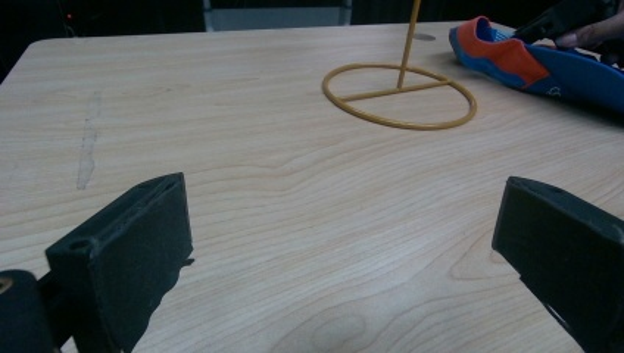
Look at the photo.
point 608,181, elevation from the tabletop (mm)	0
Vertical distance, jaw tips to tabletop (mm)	59
